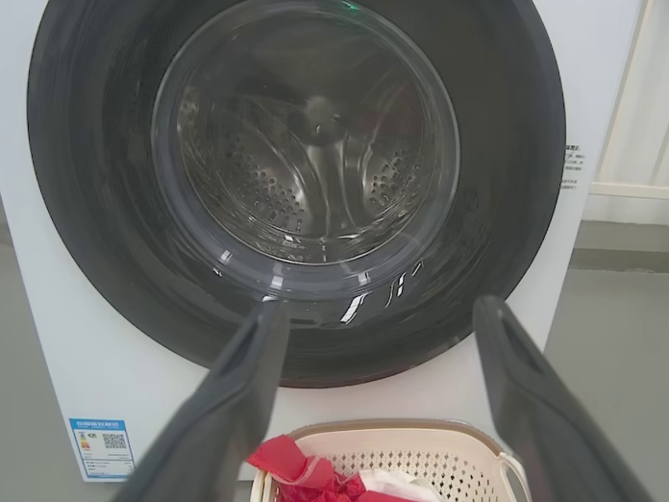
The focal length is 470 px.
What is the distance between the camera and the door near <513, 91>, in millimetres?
403 millimetres
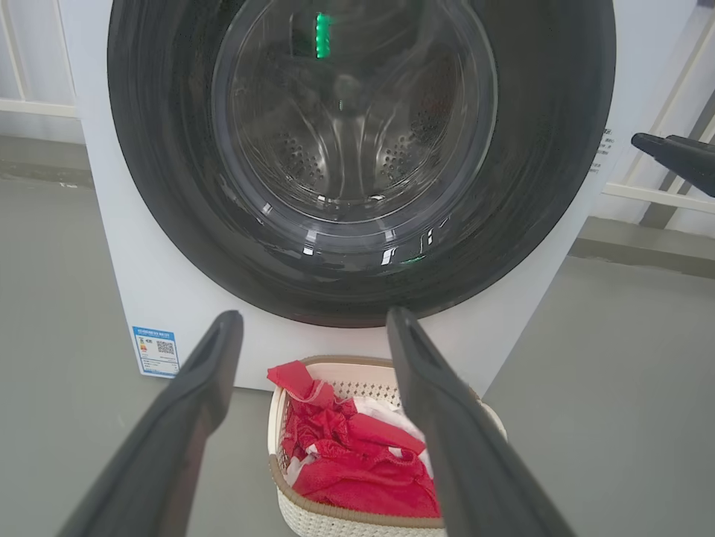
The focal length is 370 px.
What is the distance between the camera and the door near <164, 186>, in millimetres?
389 millimetres
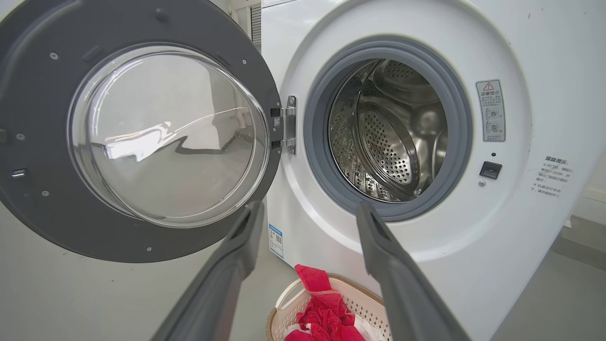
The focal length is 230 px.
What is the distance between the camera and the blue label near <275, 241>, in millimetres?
766 millimetres
